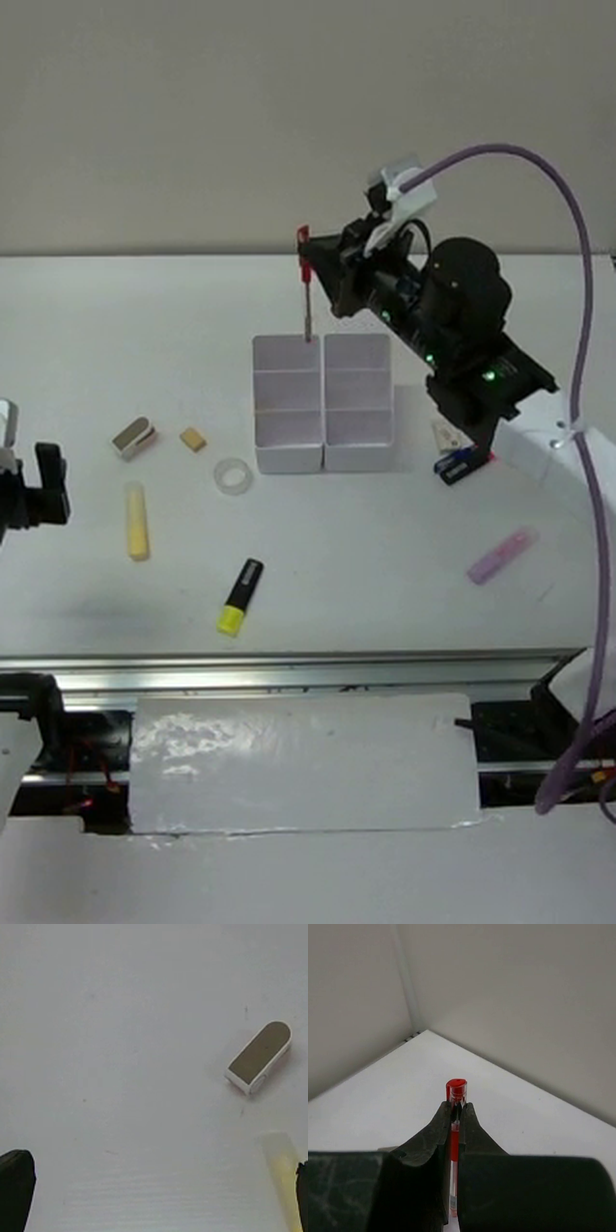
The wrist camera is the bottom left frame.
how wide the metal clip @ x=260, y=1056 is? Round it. Roughly 3 centimeters
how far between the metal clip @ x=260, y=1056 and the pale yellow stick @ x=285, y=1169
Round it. Roughly 9 centimeters
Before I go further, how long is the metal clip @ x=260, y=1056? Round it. Roughly 6 centimeters
